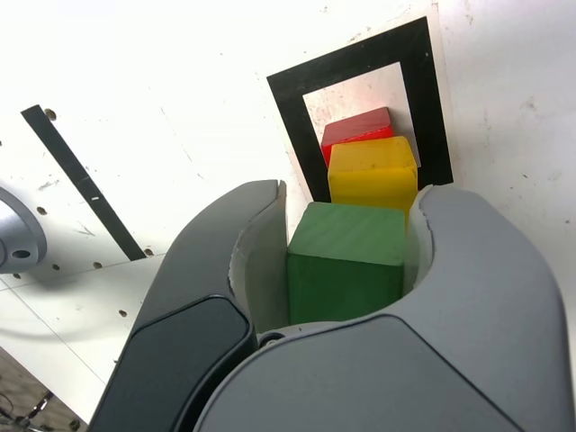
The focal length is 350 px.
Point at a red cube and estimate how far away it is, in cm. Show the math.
Pixel: (373, 125)
Endpoints: (321, 148), (389, 116)
Span in pixels = sqrt((389 - 321)**2 + (148 - 116)**2) = 75 px
Physical span ~ 4.5 cm
Depth = focal length * physical span / span in pixels = 350 * 4.5 / 75 = 21.0 cm
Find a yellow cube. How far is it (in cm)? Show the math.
Pixel: (373, 173)
Endpoints: (328, 178), (417, 178)
Span in pixels = 417 - 328 = 89 px
Physical span ~ 3.8 cm
Depth = focal length * physical span / span in pixels = 350 * 3.8 / 89 = 14.9 cm
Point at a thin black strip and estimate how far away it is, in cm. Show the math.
Pixel: (34, 116)
Endpoints: (28, 108), (140, 258)
Span in pixels = sqrt((140 - 28)**2 + (258 - 108)**2) = 187 px
Physical span ~ 14.9 cm
Depth = focal length * physical span / span in pixels = 350 * 14.9 / 187 = 27.9 cm
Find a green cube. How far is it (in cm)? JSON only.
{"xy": [338, 278], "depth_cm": 11.5}
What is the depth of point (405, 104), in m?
0.22
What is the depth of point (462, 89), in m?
0.21
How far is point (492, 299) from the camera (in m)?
0.06
